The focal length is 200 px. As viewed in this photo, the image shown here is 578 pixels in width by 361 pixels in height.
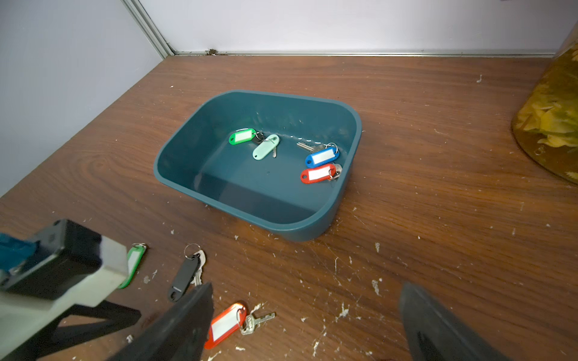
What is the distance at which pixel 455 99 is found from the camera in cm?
30.9

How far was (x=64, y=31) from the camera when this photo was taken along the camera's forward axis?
48.8 centimetres

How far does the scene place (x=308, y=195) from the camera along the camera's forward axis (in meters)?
0.268

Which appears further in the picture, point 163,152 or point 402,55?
point 402,55

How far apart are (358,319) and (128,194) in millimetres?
406

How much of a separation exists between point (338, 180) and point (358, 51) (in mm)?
364

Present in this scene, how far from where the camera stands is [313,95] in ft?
1.310

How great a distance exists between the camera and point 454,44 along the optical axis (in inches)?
14.02

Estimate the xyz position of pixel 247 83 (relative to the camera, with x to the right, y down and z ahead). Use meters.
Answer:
(-0.121, -0.221, 0.489)

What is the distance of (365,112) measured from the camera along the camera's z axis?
338 mm

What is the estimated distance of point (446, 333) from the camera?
0.061 meters

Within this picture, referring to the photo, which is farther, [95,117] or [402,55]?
[95,117]

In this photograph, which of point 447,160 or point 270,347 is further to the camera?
point 447,160

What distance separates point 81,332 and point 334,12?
1.832 ft

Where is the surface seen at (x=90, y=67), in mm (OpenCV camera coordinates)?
(-551, -282, 539)

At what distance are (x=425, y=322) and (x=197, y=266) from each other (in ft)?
0.810

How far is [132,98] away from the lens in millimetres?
589

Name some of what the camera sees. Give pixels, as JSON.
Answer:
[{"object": "teal storage box", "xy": [175, 184]}]
